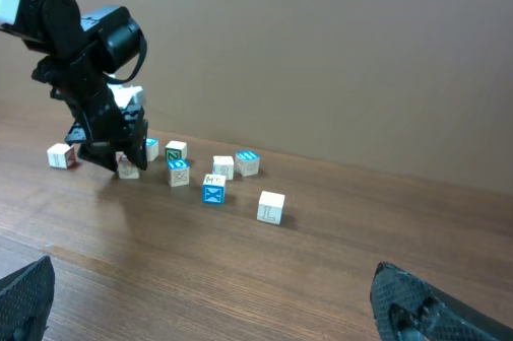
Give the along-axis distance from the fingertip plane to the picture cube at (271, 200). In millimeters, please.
296 mm from the fingertips.
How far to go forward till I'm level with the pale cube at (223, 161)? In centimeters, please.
40.2 cm ahead.
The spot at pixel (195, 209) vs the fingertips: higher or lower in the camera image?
In the camera image, the spot at pixel (195, 209) appears higher than the fingertips.
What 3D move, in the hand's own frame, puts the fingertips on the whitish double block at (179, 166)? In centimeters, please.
Move 5.3 cm left, 14.7 cm down and 37.0 cm forward.
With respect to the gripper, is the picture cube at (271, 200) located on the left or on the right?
I'm going with right.
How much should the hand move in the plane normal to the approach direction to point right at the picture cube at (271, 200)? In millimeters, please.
Aligning the claw with the picture cube at (271, 200) in gripper coordinates takes 74 mm right and 158 mm down.
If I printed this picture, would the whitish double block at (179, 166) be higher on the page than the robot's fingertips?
Yep.
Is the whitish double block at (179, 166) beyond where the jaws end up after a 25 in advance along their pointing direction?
Nope.
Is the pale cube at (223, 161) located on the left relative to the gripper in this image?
Nope.
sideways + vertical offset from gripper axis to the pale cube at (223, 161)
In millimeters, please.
To center the pale cube at (223, 161) on the tool axis, the gripper moves 14 mm right and 153 mm down.
